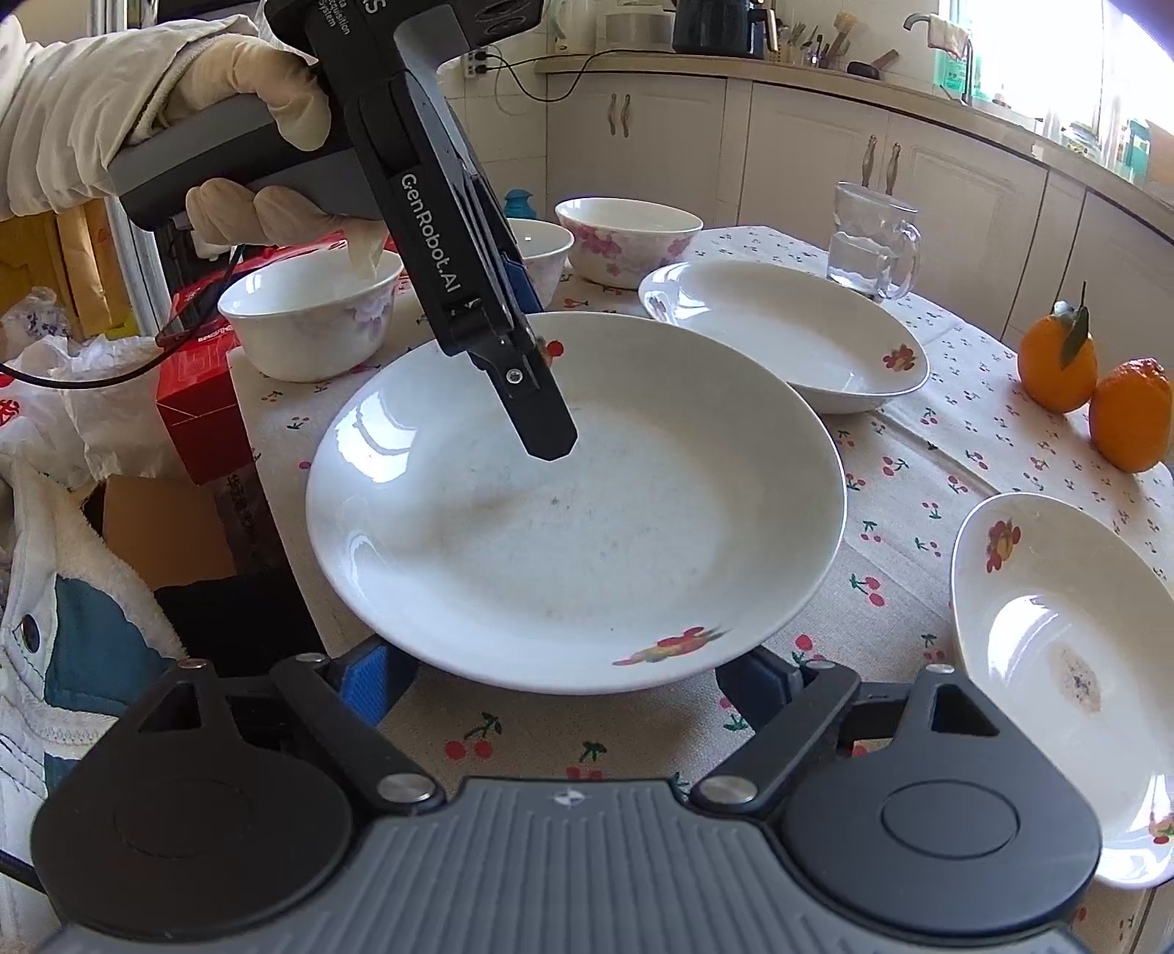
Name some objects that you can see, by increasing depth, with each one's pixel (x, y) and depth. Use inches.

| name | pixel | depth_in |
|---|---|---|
| white floral bowl | [310, 316] | 9.3 |
| white floral bowl | [618, 242] | 13.2 |
| white floral bowl | [544, 246] | 13.4 |
| red box | [197, 402] | 13.8 |
| clear glass mug | [874, 251] | 15.2 |
| cardboard box | [171, 533] | 20.8 |
| white cabinet | [979, 203] | 29.1 |
| white cabinet | [800, 144] | 39.4 |
| white cabinet | [653, 138] | 52.2 |

